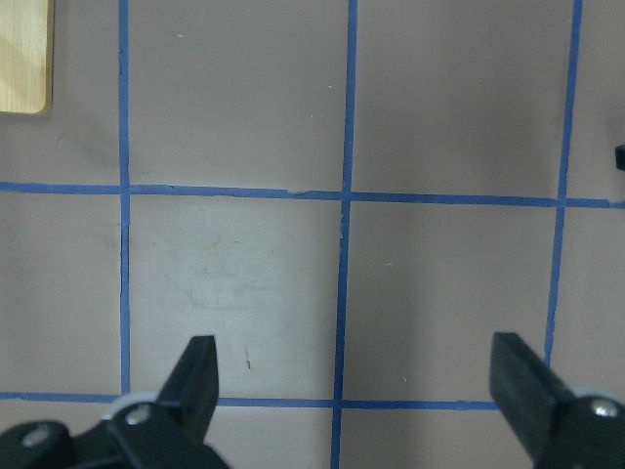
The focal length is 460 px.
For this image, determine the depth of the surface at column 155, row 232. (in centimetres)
approximately 49.6 cm
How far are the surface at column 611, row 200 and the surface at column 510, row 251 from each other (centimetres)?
approximately 12.6 cm
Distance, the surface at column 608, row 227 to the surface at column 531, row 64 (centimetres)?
approximately 20.0 cm
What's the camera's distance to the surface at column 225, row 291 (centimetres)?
approximately 50.5 cm
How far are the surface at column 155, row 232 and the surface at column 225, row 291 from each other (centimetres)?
approximately 9.9 cm
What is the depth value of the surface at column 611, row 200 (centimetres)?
approximately 50.7 cm
